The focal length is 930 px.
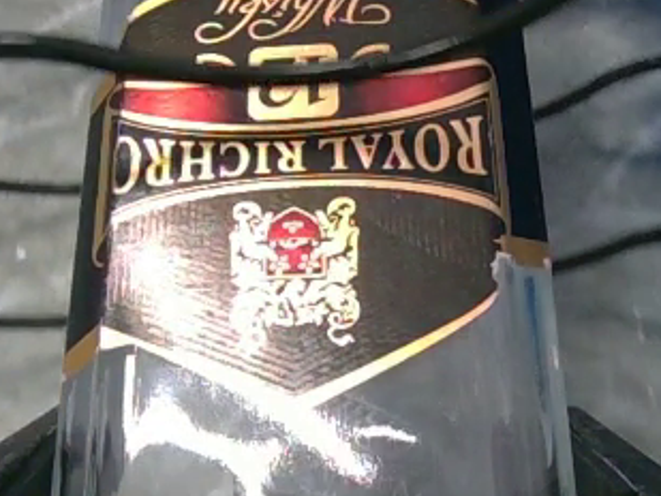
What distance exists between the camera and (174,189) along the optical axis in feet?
0.405

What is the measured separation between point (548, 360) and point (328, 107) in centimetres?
4.5

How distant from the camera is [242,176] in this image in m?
0.123

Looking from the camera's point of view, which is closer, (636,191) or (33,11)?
(636,191)

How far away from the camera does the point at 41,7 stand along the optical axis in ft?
0.905

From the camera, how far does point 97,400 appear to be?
11.4 cm

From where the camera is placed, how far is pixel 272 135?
0.126 metres

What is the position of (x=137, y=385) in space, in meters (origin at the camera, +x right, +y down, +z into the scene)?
(-0.023, 0.017, 0.113)

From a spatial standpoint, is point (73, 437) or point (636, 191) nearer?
point (73, 437)

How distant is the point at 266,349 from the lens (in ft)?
0.371

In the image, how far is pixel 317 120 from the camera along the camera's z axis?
0.127 meters

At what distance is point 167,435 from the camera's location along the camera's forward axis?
0.361ft

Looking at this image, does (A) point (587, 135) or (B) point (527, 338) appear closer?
(B) point (527, 338)

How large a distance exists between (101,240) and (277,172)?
2.5cm

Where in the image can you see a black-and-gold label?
[313,231]

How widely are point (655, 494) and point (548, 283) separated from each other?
36 millimetres

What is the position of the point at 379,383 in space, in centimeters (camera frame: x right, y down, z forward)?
(0.6, 1.6, 11.1)

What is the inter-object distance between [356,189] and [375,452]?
0.114 feet
